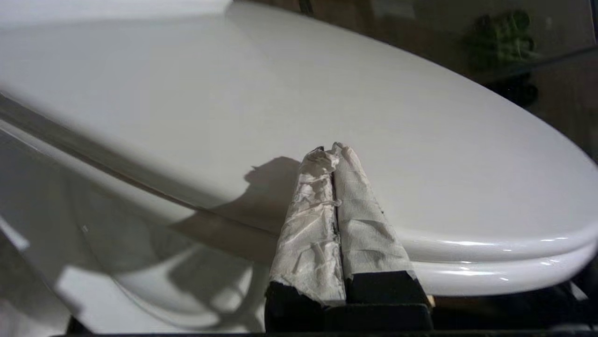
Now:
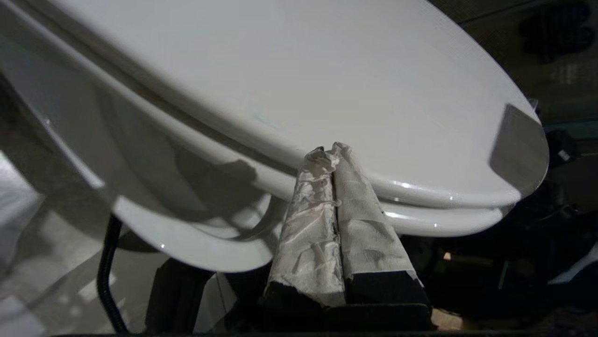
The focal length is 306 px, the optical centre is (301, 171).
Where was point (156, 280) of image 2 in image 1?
out of view
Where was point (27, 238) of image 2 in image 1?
out of view
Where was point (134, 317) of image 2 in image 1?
out of view
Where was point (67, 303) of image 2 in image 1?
out of view
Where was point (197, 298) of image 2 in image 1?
out of view
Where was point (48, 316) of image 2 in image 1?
out of view
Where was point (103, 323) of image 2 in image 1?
out of view
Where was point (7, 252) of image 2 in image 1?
out of view
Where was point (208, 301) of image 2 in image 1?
out of view
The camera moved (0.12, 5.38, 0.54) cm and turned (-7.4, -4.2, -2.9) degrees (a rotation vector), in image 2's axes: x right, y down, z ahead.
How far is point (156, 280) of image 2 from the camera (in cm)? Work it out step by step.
Match in image 1: out of view, so can't triangulate
Depth by eye ≈ 75.7 cm
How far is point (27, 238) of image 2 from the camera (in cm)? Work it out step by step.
Match in image 1: out of view, so can't triangulate
Depth by eye ≈ 59.8 cm
